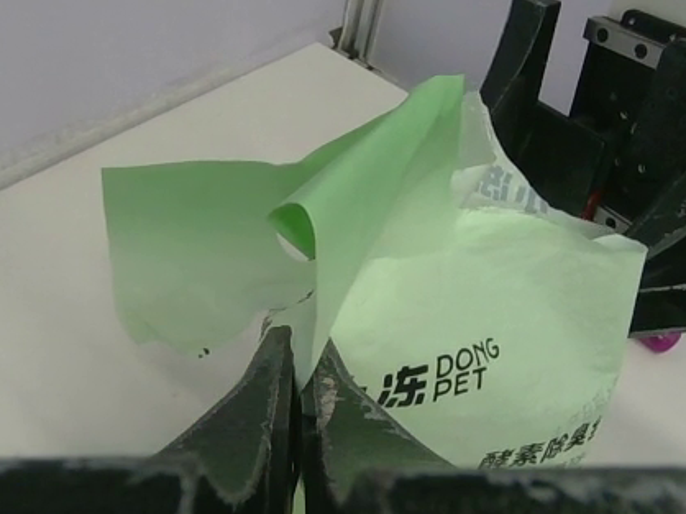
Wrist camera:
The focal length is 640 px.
- distance camera to point <512, 202>: 21.0 centimeters
- depth to point <685, 150>: 25.3 centimeters
- line length point <527, 230> to point <112, 51>: 45.2 centimeters
- point <443, 302> distance from lens: 18.6 centimeters
- sensor-to-point <540, 273> distance: 20.8 centimeters
